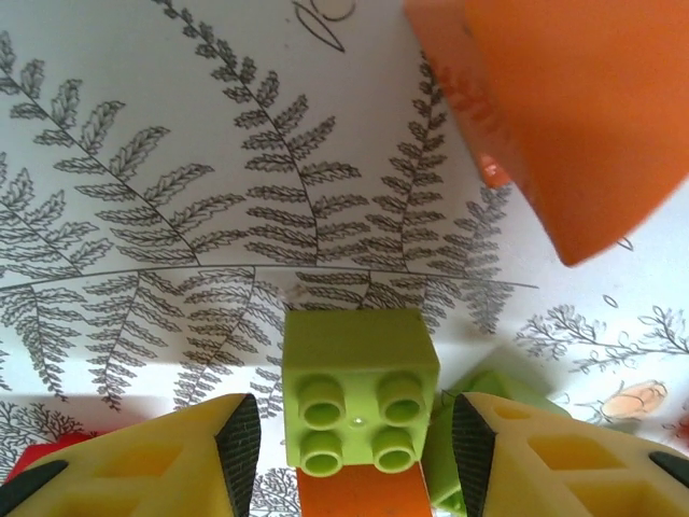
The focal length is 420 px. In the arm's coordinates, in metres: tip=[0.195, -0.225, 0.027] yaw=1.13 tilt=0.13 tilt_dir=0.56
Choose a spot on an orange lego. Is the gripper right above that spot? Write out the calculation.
Orange lego: pixel (360, 490)
Where the gripper would land: (356, 412)
Error right in the picture: about 0.000 m
Error up in the picture: about -0.025 m
Picture right, in the arm's axes = (cos(yaw), sin(yaw)) = (cos(1.13), sin(1.13)) = (0.427, 0.904)
Picture up, in the arm's axes = (-sin(yaw), cos(yaw)) = (-0.904, 0.427)
Move = error right * picture right + error up * picture up = 0.000 * (0.427, 0.904) + (-0.025) * (-0.904, 0.427) = (0.023, -0.011) m
Target = tip + move = (0.195, -0.225) + (0.023, -0.011) = (0.218, -0.236) m
Length of the move = sqrt(0.023^2 + (-0.011)^2) = 0.025 m
Lined up (within 0.02 m)? 0.025 >= 0.02, so no
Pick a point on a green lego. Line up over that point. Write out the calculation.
Green lego: pixel (360, 368)
Where the gripper would land: (356, 412)
Error right in the picture: about 0.000 m
Error up in the picture: about 0.018 m
Picture right, in the arm's axes = (cos(yaw), sin(yaw)) = (cos(1.13), sin(1.13)) = (0.427, 0.904)
Picture up, in the arm's axes = (-sin(yaw), cos(yaw)) = (-0.904, 0.427)
Move = error right * picture right + error up * picture up = 0.000 * (0.427, 0.904) + 0.018 * (-0.904, 0.427) = (-0.016, 0.008) m
Target = tip + move = (0.195, -0.225) + (-0.016, 0.008) = (0.179, -0.217) m
Length of the move = sqrt((-0.016)^2 + 0.008^2) = 0.018 m
Lined up before moving (within 0.02 m)? 0.018 < 0.02, so yes
